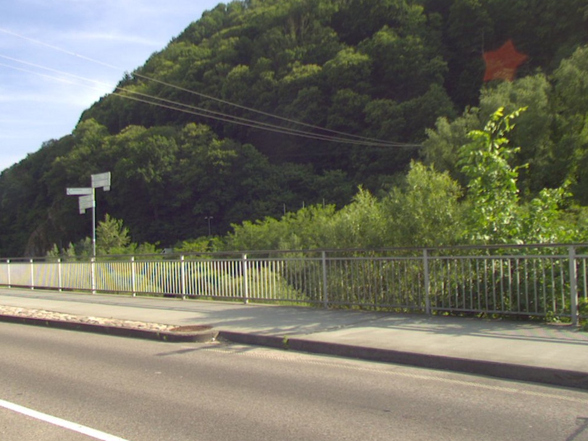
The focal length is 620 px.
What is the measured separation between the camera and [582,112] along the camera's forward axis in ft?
226

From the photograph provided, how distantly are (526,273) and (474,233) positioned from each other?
4.16 feet

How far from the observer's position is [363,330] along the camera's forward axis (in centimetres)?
897

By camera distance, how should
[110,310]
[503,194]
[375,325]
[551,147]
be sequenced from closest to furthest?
[375,325] → [503,194] → [110,310] → [551,147]

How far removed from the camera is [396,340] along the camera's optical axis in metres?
8.21

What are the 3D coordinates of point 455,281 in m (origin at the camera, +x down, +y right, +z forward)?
(1.09, 2.90, 11.56)

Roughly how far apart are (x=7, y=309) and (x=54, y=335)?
4.92 m

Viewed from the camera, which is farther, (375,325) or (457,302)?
(457,302)

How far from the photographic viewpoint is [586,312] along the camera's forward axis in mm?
9987

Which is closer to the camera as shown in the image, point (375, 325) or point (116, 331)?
point (375, 325)

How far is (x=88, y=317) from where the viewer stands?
12.3 meters

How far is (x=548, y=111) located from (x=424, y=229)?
69.2 meters

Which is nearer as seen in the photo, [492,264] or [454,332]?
[454,332]

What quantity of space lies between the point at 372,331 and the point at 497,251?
8.99ft

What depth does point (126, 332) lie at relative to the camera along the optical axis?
10.9 meters

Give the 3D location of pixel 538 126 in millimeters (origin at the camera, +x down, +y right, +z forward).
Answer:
(-9603, 25774, 69559)

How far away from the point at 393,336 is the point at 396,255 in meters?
3.29

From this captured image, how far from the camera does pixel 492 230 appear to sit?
1080cm

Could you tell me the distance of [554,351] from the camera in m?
7.08

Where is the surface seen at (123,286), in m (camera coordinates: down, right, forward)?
(1.90, -5.05, 17.79)

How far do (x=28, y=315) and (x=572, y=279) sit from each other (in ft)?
35.2

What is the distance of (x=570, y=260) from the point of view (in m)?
10.1

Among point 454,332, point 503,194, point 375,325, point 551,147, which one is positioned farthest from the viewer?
point 551,147
